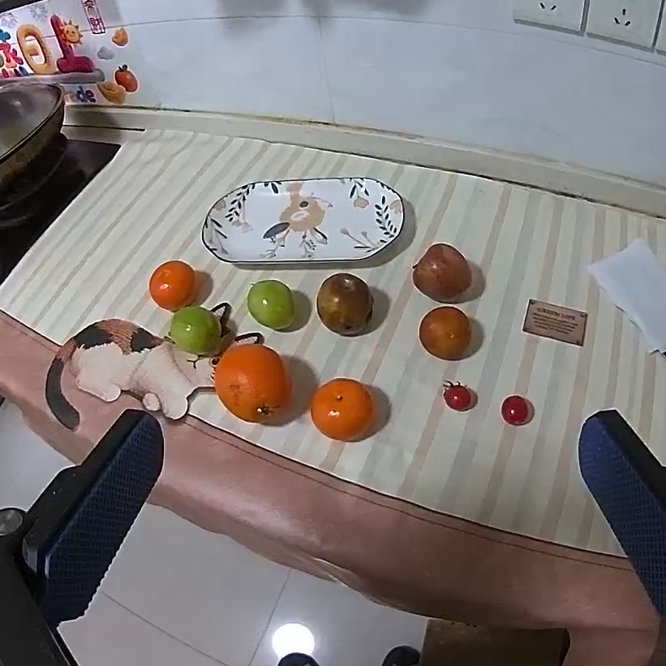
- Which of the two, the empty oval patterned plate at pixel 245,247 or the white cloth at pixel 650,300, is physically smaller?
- the white cloth
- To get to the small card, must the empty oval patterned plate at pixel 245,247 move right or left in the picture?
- right
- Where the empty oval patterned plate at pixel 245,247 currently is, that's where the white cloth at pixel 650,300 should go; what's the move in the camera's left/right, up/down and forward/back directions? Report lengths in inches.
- 19.9 inches left, 2.6 inches up and 4.6 inches forward
